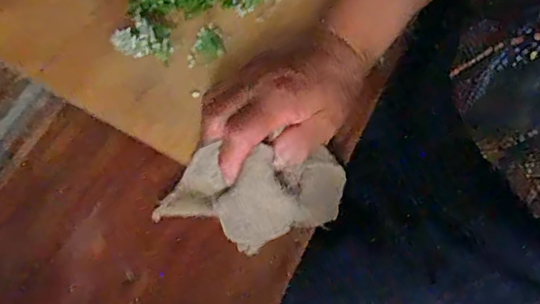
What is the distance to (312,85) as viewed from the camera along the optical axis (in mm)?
370

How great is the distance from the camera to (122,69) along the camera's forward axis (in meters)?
0.444

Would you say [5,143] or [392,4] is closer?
[392,4]

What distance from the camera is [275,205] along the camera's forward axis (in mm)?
364

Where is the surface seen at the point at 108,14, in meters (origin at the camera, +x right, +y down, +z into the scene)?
(-0.143, -0.122, 0.453)

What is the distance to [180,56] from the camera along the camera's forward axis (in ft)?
1.440

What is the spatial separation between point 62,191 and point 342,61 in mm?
249

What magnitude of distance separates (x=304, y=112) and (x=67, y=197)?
0.684 feet

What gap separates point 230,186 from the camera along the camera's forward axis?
1.214 feet

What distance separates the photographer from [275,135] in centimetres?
37.1

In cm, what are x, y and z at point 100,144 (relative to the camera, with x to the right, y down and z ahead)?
(-14.3, -0.6, 42.9)

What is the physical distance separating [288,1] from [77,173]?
0.783 feet

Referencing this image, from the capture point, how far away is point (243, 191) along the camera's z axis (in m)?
0.358

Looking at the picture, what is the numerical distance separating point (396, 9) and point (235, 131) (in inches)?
6.17

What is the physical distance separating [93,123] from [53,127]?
3.3 cm

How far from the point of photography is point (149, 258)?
0.409m

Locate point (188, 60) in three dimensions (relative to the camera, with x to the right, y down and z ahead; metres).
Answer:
(-0.070, -0.078, 0.433)

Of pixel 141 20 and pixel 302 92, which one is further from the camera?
pixel 141 20

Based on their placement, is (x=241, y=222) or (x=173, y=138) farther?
(x=173, y=138)

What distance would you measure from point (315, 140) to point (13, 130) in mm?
256

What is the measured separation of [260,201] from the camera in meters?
0.360
